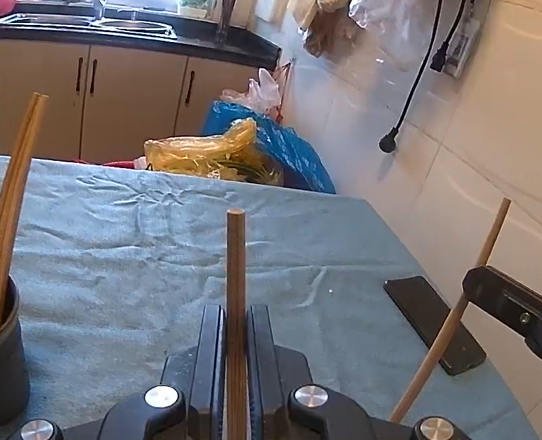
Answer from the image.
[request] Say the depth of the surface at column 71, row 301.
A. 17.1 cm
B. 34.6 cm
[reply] B
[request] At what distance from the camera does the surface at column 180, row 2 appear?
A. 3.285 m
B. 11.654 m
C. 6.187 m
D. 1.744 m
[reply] D
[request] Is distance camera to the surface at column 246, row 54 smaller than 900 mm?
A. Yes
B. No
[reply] B
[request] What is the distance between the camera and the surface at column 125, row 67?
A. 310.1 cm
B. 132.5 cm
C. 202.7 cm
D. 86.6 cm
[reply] B
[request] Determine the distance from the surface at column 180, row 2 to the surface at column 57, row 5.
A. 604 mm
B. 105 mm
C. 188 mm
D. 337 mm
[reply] A
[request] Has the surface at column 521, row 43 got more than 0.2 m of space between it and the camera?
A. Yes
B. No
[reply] A
